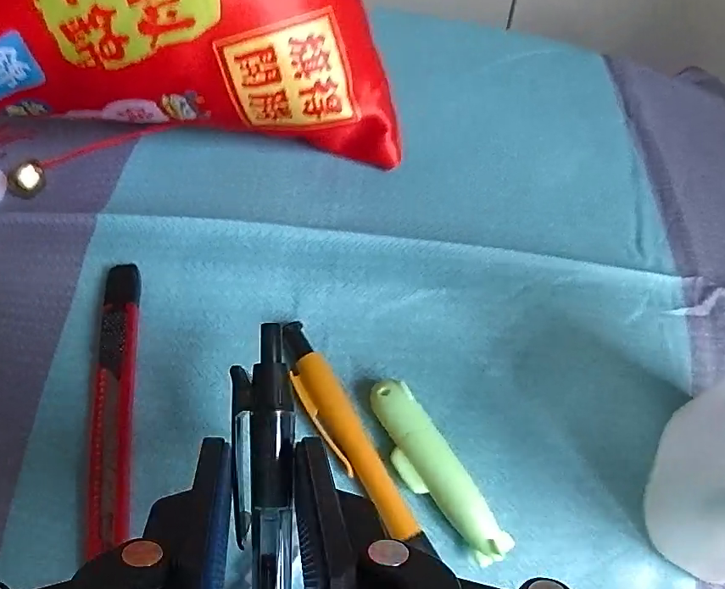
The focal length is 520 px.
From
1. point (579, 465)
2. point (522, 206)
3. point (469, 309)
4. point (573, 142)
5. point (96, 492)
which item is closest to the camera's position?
point (96, 492)

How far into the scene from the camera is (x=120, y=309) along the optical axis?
0.557ft

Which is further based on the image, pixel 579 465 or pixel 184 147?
pixel 184 147

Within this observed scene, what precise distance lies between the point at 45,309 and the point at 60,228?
3.9 cm

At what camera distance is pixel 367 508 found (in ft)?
0.30

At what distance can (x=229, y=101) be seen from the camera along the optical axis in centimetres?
18.1

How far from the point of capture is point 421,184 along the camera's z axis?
0.21 m

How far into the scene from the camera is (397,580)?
7.0 cm

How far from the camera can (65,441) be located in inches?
5.94

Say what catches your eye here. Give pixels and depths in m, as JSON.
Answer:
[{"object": "black pen", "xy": [270, 552], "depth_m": 0.108}, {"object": "green highlighter", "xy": [437, 470], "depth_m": 0.149}, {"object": "teal tablecloth", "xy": [478, 280], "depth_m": 0.193}, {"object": "orange pen", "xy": [347, 443], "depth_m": 0.154}]

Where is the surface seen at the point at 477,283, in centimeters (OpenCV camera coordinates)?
(4.3, -0.4, 19.2)

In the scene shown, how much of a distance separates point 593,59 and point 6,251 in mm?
339

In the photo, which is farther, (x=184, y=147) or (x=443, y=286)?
(x=184, y=147)

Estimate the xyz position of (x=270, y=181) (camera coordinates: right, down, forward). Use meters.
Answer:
(-0.037, -0.047, 0.210)

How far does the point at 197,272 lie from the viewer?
186mm

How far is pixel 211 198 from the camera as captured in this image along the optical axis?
0.20m

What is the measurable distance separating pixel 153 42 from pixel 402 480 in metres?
0.17

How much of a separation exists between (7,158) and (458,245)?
0.22m
